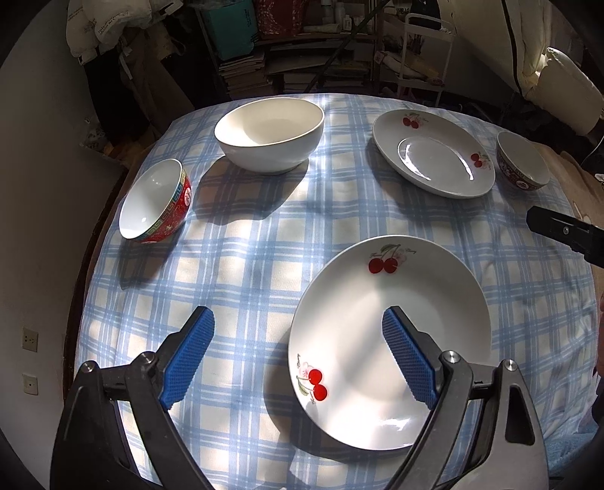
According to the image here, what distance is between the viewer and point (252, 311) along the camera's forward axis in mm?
213

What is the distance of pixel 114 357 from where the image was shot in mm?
200

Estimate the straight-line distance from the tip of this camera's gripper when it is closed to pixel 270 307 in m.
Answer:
0.091

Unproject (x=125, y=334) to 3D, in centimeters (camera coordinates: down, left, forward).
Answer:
(10.9, 21.4, 21.2)

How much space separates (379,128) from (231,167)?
0.214m

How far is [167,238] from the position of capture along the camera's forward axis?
0.861 ft

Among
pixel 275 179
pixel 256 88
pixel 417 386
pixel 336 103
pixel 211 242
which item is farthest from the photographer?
pixel 256 88

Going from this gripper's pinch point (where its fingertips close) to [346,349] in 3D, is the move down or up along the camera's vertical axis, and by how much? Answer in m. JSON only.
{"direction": "down", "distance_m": 0.057}

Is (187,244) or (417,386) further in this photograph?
(187,244)

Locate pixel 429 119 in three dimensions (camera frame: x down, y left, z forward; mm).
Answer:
(-207, -214, 297)

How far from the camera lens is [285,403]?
0.578 feet

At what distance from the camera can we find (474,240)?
0.215 meters

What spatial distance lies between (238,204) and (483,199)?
316 mm

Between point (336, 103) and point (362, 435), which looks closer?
point (362, 435)

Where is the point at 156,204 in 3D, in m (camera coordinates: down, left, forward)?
(-0.057, 0.198, 0.279)

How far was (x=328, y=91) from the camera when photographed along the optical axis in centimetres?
88.8

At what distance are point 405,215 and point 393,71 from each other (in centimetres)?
75.7

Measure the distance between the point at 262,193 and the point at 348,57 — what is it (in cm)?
94.2

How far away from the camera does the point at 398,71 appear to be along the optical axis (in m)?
0.609

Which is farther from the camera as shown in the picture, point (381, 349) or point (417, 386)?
point (381, 349)

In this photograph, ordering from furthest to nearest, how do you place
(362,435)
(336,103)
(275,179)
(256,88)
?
1. (256,88)
2. (336,103)
3. (275,179)
4. (362,435)

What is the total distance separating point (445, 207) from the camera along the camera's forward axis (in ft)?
0.782

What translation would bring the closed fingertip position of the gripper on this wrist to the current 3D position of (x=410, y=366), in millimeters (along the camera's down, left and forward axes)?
(12, -44, -56)

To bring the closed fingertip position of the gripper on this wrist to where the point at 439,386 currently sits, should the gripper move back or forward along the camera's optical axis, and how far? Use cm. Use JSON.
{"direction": "back", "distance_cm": 7.6}

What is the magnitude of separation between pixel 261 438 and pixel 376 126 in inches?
15.32

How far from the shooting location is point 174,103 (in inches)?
29.46

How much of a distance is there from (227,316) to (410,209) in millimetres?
228
